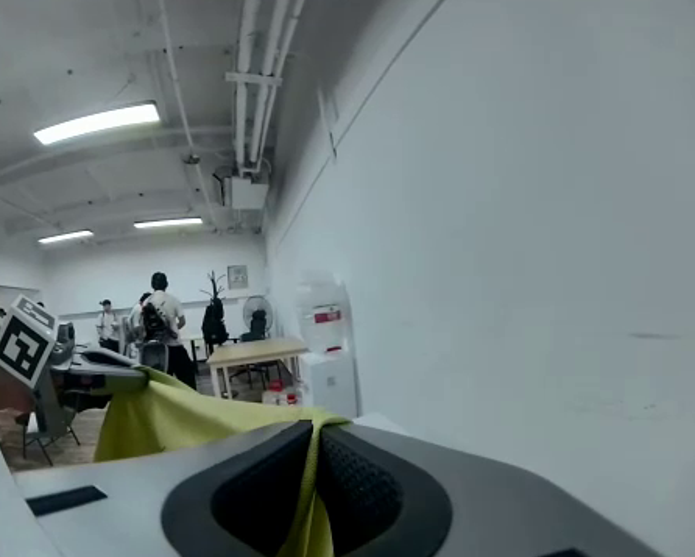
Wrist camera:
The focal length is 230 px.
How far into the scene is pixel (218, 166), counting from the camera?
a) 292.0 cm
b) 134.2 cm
a)
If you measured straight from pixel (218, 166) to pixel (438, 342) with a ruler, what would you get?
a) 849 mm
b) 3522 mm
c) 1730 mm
b)
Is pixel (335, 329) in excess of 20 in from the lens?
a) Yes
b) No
a)
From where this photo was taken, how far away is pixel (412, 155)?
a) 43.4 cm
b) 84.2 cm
b)
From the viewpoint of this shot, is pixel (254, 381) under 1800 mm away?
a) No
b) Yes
a)
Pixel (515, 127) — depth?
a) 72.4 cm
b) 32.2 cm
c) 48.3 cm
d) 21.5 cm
c)
